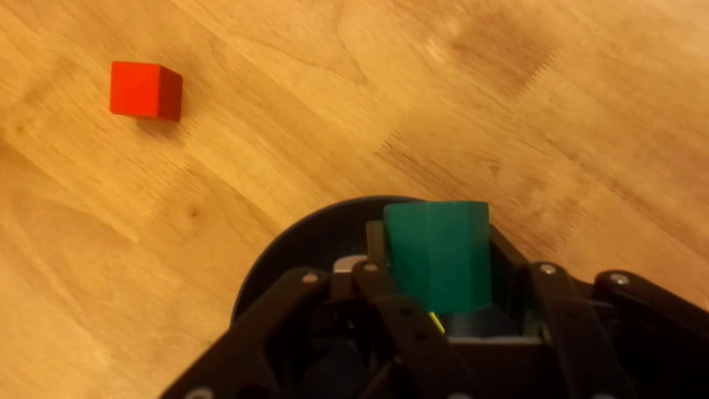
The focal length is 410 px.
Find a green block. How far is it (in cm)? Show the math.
Position in the image: (443, 260)
Opposite edges: (436, 202), (442, 313)
Span in the image = √((442 - 436)² + (313 - 202)²) = 111 px
Physical span ≈ 3.8 cm
Depth = focal length · physical span / span in the image = 410 · 3.8 / 111 = 14.0 cm
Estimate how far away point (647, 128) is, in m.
0.263
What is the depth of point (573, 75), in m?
0.265
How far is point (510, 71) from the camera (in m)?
0.267
